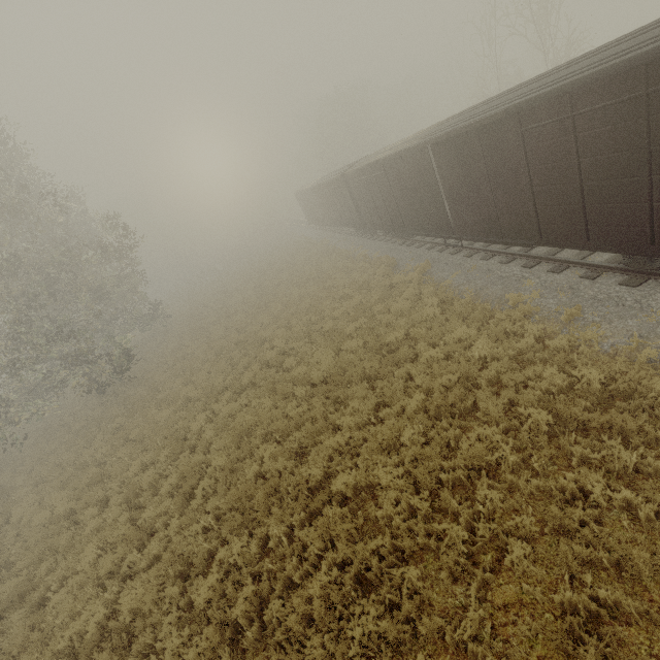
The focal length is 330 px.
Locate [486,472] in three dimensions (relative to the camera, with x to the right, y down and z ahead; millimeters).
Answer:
(3046, 2785, 6434)

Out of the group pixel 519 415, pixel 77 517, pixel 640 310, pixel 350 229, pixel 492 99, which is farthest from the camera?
pixel 350 229

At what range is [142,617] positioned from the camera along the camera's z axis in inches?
268

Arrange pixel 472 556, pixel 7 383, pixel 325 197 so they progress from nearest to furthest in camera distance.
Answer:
pixel 472 556 → pixel 7 383 → pixel 325 197

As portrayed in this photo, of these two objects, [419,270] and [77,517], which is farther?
[419,270]

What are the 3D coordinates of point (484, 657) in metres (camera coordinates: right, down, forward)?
(2.00, 4.25, 4.29)

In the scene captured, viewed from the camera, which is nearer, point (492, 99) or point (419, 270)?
point (492, 99)

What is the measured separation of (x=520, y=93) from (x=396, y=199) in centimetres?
770

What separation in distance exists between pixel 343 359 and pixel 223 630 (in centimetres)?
750

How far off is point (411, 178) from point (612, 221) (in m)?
7.87

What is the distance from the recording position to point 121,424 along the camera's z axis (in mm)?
15938

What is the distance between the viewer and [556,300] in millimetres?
9039

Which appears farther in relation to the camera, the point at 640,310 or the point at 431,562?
the point at 640,310

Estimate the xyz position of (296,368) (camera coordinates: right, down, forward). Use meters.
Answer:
(-1.30, 1.51, 12.84)

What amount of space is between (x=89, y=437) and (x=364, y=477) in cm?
1520

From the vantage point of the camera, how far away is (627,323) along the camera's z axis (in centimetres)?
732

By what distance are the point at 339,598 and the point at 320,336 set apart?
9710mm

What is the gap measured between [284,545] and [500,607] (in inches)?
156

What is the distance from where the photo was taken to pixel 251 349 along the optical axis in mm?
16469

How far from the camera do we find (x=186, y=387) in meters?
15.8

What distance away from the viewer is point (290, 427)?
955 cm

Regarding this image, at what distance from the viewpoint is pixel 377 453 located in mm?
7754

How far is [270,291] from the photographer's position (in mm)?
25109
